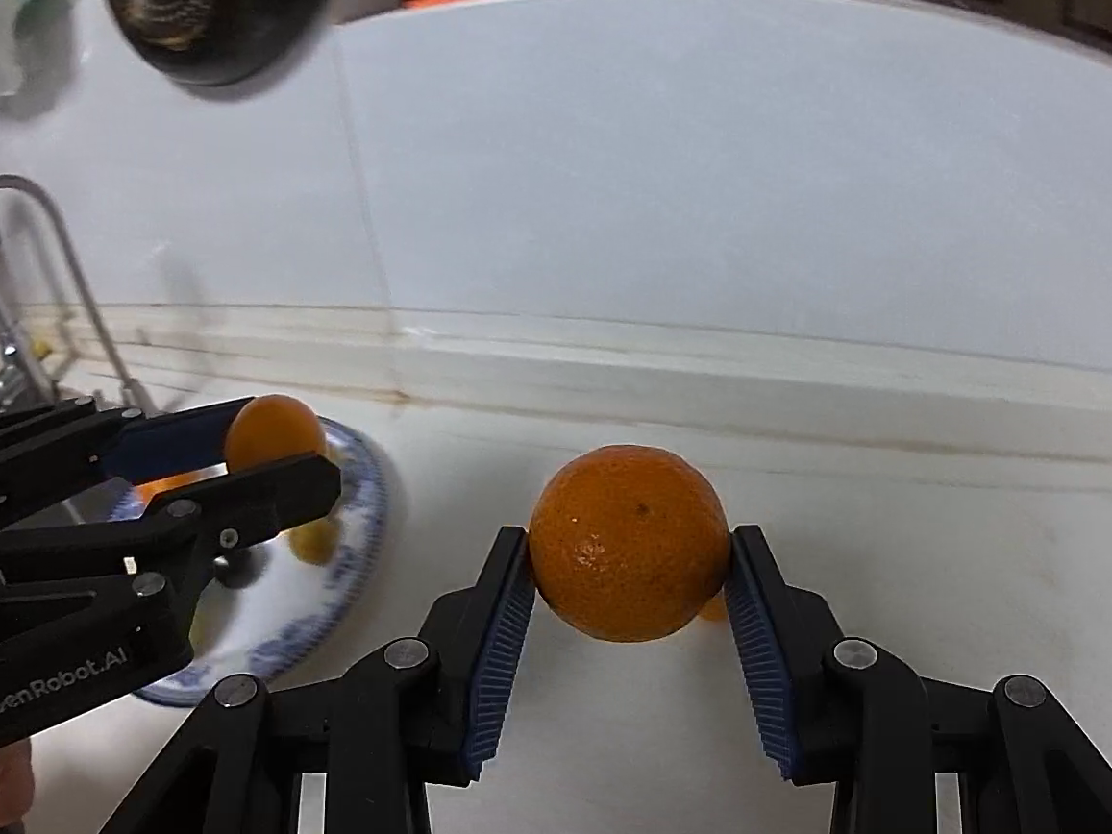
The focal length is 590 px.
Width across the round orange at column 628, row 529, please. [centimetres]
~3.7 centimetres
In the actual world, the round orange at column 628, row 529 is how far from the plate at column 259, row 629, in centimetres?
~24.0 centimetres
